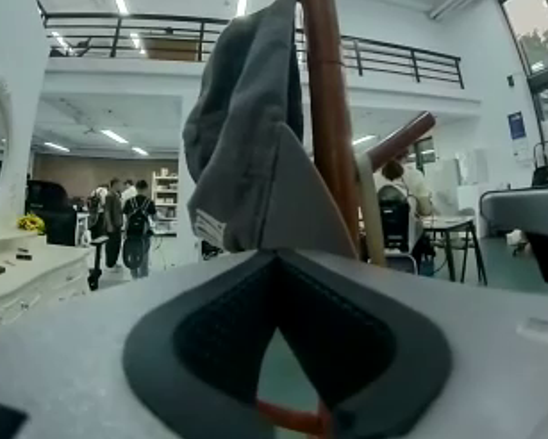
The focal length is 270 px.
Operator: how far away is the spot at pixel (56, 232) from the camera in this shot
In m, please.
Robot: 1.45 meters.
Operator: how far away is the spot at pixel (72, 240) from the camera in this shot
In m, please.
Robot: 1.53 meters.
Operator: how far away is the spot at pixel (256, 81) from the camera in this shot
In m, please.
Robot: 0.15 meters.
